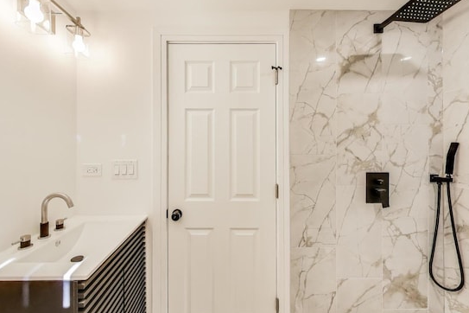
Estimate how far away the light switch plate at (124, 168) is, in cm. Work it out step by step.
Endpoints: (111, 169), (137, 169)
Physical span ≈ 18.5 cm
Span in the image = 137 − 111 = 26 px
Focal length ≈ 250 px
Depth = focal length × physical span ÷ span in the image = 250 × 18.5 ÷ 26 = 177.9 cm
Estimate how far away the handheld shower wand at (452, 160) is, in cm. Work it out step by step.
Endpoints: (454, 141), (447, 175)
Physical span ≈ 22.1 cm
Span in the image = √((454 − 447)² + (175 − 141)²) = 35 px
Depth = focal length × physical span ÷ span in the image = 250 × 22.1 ÷ 35 = 157.9 cm
